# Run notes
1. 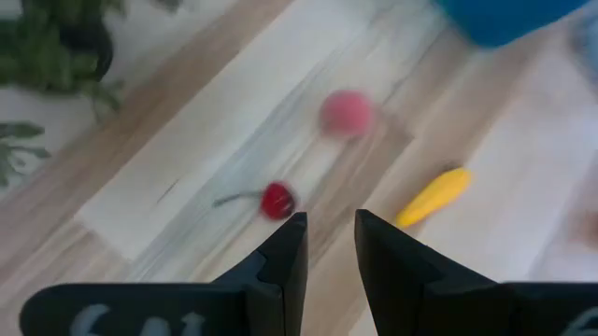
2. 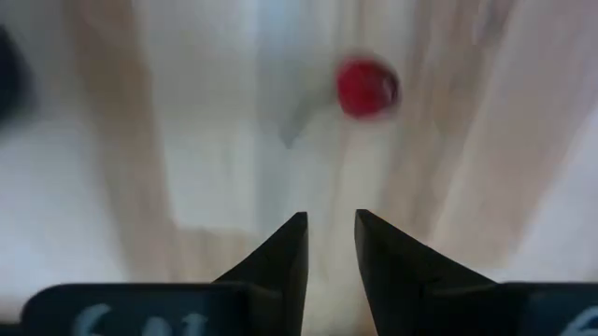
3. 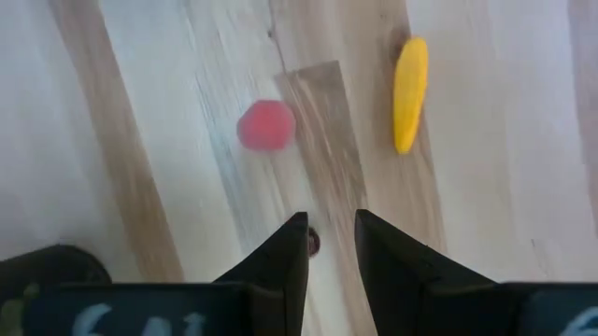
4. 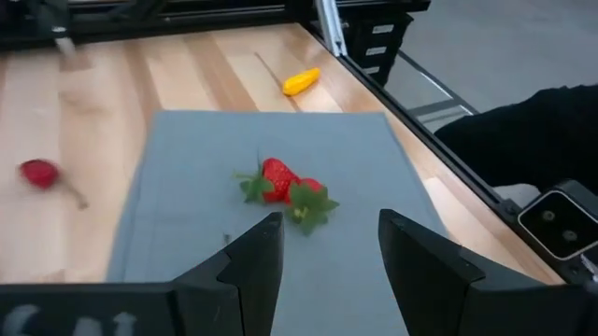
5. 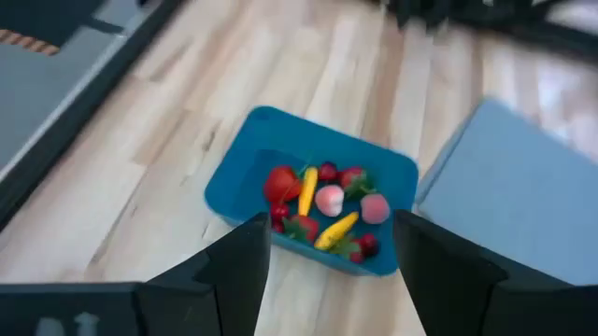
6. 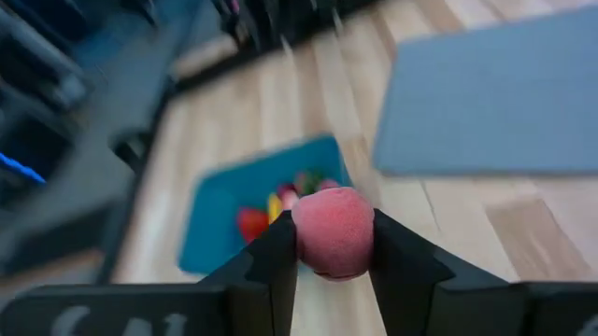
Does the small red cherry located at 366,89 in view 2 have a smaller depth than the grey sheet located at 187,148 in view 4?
Yes
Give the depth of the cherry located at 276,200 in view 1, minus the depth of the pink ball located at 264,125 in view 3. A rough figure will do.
1 in
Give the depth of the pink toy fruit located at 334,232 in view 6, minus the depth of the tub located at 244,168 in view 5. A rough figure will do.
-10 in
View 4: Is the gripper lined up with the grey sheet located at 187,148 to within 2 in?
No
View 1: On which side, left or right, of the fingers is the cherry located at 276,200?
Left
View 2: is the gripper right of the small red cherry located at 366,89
No
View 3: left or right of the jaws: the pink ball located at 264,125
Left
